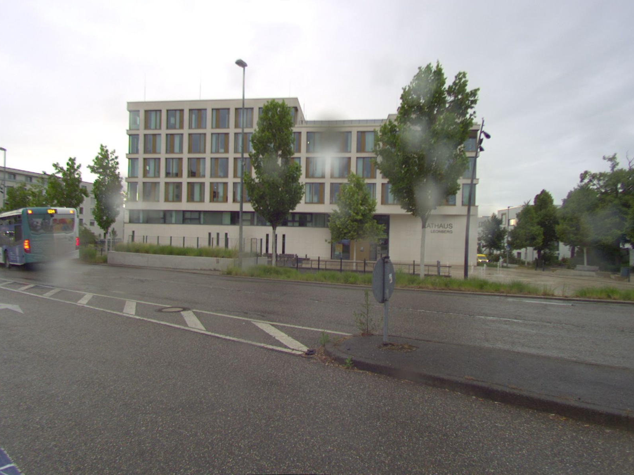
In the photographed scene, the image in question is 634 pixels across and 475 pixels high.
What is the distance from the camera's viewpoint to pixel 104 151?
80.7 ft

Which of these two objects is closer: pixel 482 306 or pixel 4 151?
pixel 482 306

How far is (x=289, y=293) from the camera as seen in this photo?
1180 centimetres

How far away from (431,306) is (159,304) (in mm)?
6504

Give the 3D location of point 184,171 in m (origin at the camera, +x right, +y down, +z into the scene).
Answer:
(-18.18, -8.76, 52.75)

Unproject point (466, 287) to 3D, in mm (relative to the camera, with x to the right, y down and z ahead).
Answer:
(4696, 1521, 12874)

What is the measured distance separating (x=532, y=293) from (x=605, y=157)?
5525 centimetres

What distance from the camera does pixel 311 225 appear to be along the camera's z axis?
176 ft

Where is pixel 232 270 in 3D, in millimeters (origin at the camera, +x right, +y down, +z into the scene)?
(-3853, 1470, 17640)

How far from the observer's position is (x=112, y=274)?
17907 millimetres

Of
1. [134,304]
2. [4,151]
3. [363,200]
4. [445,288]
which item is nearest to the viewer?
[134,304]

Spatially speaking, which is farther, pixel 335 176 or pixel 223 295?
pixel 335 176

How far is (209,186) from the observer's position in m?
52.5

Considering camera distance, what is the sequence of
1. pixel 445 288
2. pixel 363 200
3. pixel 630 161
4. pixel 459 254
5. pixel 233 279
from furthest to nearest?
pixel 630 161 → pixel 459 254 → pixel 363 200 → pixel 233 279 → pixel 445 288

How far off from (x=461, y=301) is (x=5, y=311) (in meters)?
10.9

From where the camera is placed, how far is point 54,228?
18.5 m

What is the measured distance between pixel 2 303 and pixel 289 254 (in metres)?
43.6

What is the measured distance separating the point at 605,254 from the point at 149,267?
6246 cm

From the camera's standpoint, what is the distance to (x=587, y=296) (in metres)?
11.8

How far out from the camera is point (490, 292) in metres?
12.5

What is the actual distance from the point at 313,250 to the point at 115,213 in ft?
101

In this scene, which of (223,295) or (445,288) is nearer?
(223,295)

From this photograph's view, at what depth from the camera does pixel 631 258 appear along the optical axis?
2334 inches
